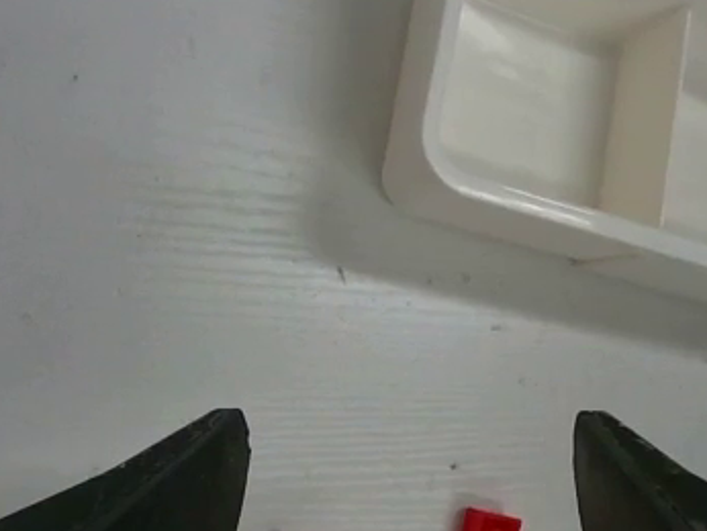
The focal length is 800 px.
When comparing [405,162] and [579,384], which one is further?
[579,384]

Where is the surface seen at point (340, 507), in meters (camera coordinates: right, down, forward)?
(-0.004, 0.075, 0.243)

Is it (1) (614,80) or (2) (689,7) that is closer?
(2) (689,7)

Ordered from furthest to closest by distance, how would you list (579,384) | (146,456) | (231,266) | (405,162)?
1. (579,384)
2. (231,266)
3. (405,162)
4. (146,456)

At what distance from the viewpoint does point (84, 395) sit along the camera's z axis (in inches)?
8.93

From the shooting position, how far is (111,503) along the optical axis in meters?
0.099

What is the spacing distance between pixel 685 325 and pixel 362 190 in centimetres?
13.4

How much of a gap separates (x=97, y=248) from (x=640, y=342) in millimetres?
185

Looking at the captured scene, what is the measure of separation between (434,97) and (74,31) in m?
0.107

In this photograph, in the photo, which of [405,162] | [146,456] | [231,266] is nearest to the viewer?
[146,456]

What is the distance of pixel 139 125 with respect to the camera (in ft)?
0.788

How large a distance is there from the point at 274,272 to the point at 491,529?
106 mm

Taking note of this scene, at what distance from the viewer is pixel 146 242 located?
0.777 ft

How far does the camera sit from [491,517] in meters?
0.246

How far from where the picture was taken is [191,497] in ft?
0.383

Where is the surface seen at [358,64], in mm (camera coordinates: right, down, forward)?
(2, -63, 262)

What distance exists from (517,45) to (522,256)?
0.072 metres

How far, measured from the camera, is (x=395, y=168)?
235 mm

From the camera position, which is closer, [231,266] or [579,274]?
[231,266]

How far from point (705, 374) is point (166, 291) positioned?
19.8 cm

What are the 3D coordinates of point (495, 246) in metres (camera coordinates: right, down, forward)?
(0.048, -0.006, 0.269)

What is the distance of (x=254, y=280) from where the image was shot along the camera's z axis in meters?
0.244

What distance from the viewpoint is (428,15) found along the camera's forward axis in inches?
9.13
